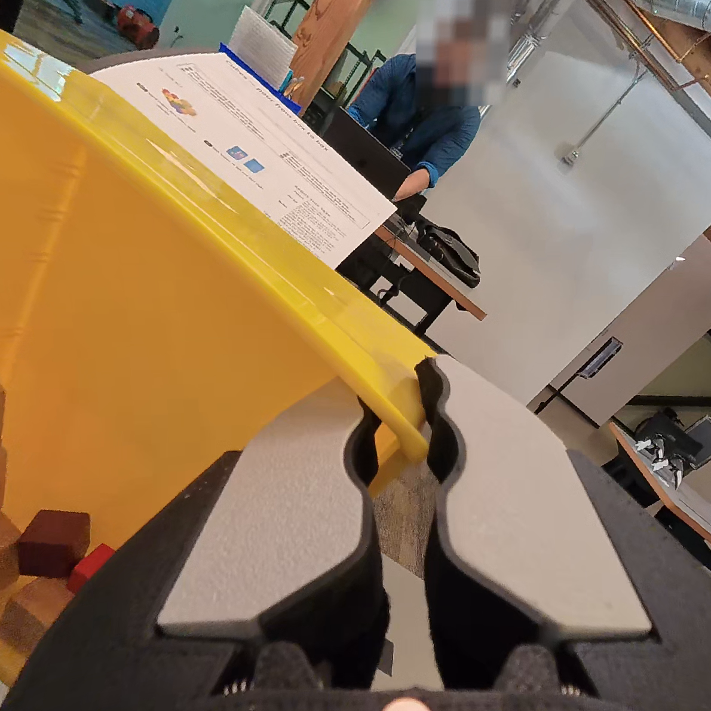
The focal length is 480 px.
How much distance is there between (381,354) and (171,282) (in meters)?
0.124

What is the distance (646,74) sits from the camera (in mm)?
3905

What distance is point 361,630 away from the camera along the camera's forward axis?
74mm

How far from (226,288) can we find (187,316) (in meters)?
0.022

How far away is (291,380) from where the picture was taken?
0.199 metres

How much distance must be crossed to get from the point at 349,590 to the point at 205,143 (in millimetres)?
544

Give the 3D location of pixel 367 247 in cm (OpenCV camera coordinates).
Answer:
(5.8, -35.8, 170.6)

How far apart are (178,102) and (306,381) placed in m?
0.465

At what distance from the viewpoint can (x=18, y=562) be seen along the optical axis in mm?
236

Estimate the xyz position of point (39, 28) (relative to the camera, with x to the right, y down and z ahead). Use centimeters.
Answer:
(-247.1, -256.6, 444.2)

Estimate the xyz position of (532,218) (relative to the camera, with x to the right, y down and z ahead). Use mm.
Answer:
(1632, -1208, 4345)

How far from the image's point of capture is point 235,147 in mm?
551

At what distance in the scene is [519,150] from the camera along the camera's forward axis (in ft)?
13.791

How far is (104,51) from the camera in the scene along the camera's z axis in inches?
211.00

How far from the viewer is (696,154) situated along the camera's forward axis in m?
3.999

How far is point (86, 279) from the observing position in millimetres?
225

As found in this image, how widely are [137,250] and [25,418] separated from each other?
10.4 centimetres
